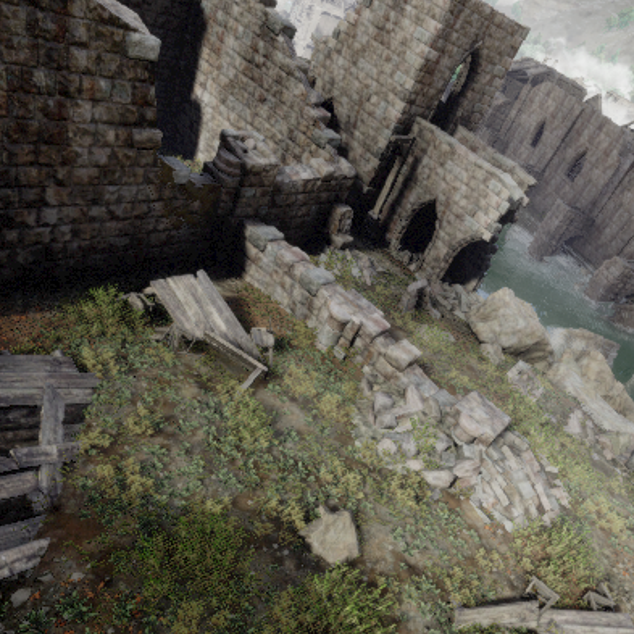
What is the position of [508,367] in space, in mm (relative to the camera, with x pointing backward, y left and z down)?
(-18004, -6932, 1852)

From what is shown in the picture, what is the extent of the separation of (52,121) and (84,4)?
222 centimetres

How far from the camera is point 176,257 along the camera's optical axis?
53.0 ft

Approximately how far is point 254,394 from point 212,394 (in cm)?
104

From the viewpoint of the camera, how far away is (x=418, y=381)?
45.3 ft

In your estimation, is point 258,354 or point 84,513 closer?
point 84,513

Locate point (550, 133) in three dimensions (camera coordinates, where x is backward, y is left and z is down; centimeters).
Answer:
(-5448, -2428, -1857)

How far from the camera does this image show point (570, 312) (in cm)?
3570

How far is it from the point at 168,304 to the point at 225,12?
13999mm

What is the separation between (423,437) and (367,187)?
15370 mm

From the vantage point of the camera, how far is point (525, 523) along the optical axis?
10.9m

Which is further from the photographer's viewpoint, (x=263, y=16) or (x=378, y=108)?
(x=378, y=108)

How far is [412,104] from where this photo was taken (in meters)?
22.8

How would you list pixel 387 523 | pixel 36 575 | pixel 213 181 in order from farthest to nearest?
pixel 213 181, pixel 387 523, pixel 36 575

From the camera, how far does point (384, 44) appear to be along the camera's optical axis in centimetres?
2293

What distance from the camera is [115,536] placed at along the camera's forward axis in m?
8.26

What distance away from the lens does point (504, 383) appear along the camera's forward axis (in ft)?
55.0

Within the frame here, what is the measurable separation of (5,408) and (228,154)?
946cm

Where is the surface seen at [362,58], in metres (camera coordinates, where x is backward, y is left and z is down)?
(-23.90, -2.08, -10.94)

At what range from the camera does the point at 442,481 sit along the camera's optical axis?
11315mm

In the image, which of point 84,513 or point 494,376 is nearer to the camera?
point 84,513

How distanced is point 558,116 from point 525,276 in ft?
77.3

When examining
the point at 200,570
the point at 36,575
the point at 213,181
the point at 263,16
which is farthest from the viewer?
the point at 263,16
